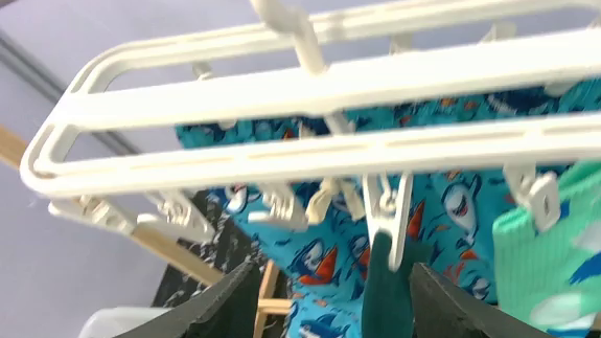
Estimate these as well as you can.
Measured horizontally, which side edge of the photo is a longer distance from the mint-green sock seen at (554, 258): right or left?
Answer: left
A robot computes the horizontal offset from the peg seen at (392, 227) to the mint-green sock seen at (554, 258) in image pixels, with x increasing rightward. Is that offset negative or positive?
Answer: positive
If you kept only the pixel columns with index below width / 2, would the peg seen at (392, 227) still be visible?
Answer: no
